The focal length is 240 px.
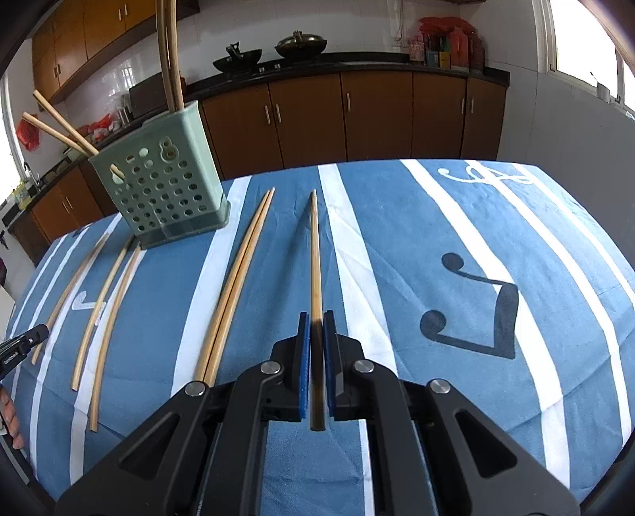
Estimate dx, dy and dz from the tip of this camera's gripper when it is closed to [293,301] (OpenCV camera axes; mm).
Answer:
(-20, -3, 58)

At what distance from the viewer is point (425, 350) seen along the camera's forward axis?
0.477ft

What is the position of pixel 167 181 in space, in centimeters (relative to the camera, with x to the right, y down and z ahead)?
(-15.6, -8.0, 21.2)

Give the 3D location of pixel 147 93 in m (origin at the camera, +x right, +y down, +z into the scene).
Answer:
(-1.308, -1.265, 1.218)

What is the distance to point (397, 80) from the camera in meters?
1.024

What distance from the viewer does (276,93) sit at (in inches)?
41.39

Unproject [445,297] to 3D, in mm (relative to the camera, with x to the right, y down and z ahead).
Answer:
(100, 30, 173)

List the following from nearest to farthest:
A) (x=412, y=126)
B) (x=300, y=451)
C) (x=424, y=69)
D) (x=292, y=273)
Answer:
(x=300, y=451), (x=292, y=273), (x=424, y=69), (x=412, y=126)

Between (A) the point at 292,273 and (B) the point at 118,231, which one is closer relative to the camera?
(A) the point at 292,273

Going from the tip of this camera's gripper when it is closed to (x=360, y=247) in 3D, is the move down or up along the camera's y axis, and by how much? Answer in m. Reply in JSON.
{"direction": "up", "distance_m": 0.047}

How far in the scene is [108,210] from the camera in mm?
1368

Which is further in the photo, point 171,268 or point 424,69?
point 424,69

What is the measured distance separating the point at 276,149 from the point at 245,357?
4.387 feet

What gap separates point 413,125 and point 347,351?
150.0 cm

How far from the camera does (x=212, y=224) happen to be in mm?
265

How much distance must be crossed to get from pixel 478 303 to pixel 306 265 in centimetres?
14.9

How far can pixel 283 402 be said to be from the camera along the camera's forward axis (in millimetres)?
61

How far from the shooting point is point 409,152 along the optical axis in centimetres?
134.3

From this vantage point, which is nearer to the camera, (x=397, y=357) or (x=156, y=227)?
(x=397, y=357)

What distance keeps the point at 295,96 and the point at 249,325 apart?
1.270 m

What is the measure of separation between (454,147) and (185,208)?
1.631 meters

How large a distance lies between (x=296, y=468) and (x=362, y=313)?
0.116 metres

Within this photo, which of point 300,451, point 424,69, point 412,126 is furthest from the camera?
point 412,126

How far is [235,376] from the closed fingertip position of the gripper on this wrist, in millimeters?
74

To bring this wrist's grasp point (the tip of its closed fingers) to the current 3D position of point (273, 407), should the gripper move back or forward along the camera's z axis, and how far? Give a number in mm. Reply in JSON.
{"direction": "back", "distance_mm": 70}

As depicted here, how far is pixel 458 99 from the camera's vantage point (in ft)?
3.493

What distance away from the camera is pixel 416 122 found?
3.944 ft
